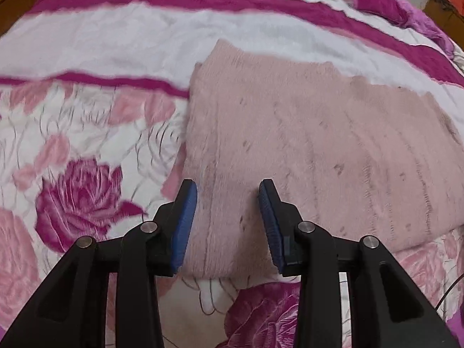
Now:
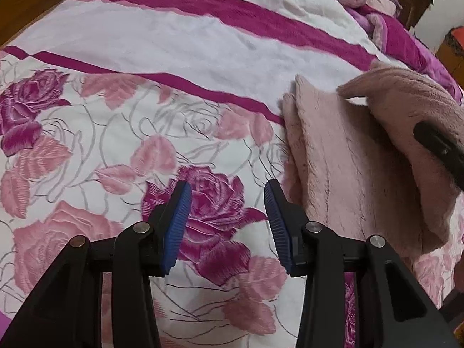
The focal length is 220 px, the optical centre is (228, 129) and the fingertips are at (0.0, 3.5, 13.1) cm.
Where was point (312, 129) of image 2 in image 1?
[202, 99]
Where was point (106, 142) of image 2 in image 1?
[22, 146]
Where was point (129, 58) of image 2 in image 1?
[48, 64]
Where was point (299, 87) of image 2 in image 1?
[212, 52]
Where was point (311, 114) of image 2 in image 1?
[211, 82]
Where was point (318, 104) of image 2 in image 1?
[236, 68]
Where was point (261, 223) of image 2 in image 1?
[136, 218]
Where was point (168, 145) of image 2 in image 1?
[65, 141]
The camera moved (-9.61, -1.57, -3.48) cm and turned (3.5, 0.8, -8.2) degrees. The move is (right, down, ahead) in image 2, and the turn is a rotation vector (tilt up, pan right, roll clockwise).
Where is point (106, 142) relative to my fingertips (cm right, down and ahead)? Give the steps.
In image 1: (22, 146)
Lens distortion: too large to triangulate
Depth by eye ≈ 17.1 cm
Right of the camera ≈ -10.6 cm
Down from the camera ≈ 1.2 cm
Offset = (right, down, depth) − fingertips = (-10.6, 1.2, 17.1) − (0.0, 3.5, 13.1) = (-10.6, -2.3, 4.0) cm
Would closing now pinch that exact spot? no
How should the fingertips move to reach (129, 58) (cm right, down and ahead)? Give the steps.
In image 1: (48, 64)
Lens distortion: too large to triangulate
Depth by eye ≈ 23.1 cm
Right of the camera ≈ -11.6 cm
Down from the camera ≈ -8.3 cm
Offset = (right, down, depth) − fingertips = (-11.6, -8.3, 23.1) − (0.0, 3.5, 13.1) = (-11.6, -11.8, 10.0) cm
Would closing now pinch that exact spot? no
